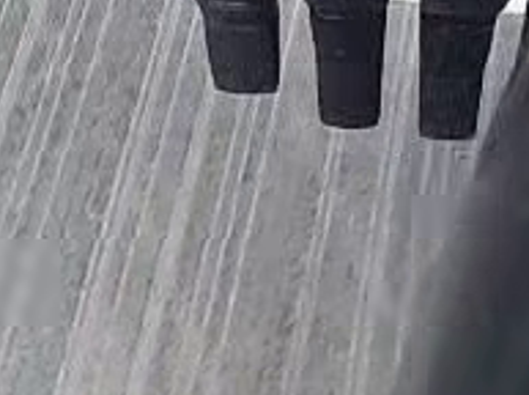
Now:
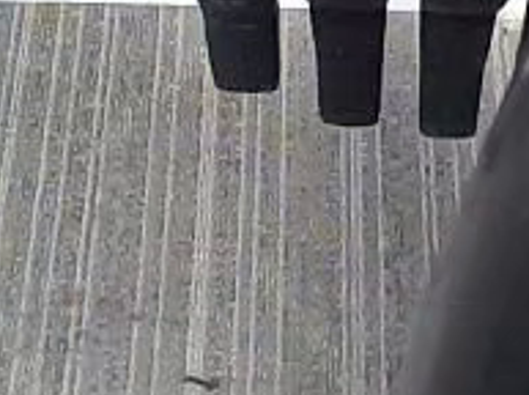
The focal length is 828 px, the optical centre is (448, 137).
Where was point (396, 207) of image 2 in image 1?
out of view
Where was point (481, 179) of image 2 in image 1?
on the gripper
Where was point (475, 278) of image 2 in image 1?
on the gripper
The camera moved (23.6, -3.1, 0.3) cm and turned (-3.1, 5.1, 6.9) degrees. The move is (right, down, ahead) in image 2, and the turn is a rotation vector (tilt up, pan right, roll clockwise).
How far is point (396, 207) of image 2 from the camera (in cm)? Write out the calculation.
Match in image 1: out of view, so can't triangulate
Depth by eye ≈ 71.8 cm
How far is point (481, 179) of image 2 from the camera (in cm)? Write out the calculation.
Match in image 1: it moves with the camera, so can't triangulate
Depth by eye ≈ 7.0 cm
